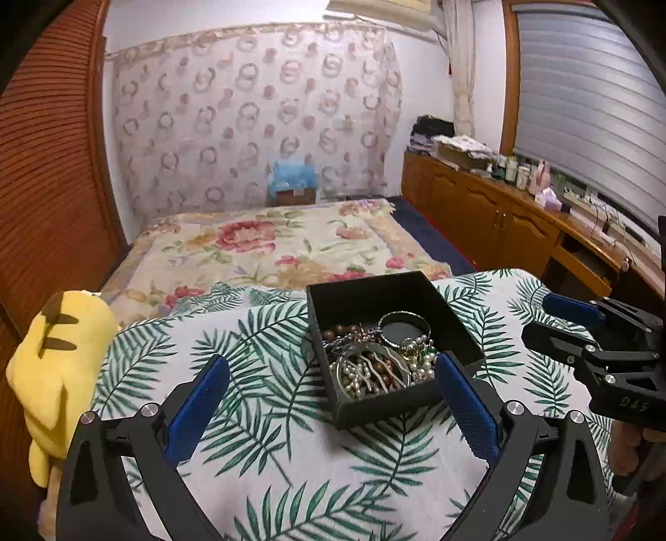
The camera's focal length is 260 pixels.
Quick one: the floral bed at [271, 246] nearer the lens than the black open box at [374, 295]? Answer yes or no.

no

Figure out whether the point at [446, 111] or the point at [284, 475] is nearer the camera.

the point at [284, 475]

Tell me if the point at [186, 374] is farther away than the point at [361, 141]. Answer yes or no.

no

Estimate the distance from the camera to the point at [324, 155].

around 185.6 centimeters

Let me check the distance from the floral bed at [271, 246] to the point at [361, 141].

around 139.0 centimeters

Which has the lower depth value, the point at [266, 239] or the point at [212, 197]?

the point at [266, 239]

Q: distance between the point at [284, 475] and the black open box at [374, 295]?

around 19.5 centimeters

